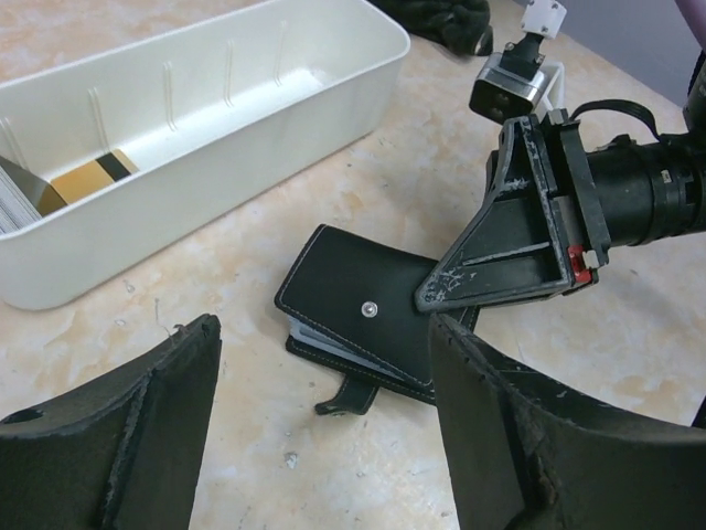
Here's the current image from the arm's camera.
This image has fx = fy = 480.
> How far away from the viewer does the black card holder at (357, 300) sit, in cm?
27.3 cm.
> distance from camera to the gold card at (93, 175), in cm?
32.2 cm.
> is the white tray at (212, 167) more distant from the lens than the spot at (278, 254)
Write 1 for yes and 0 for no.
0
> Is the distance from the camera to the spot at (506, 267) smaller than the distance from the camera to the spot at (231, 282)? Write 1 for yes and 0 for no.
1
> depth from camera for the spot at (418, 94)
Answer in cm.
47.0 cm.
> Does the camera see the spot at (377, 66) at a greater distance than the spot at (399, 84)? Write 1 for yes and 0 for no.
0
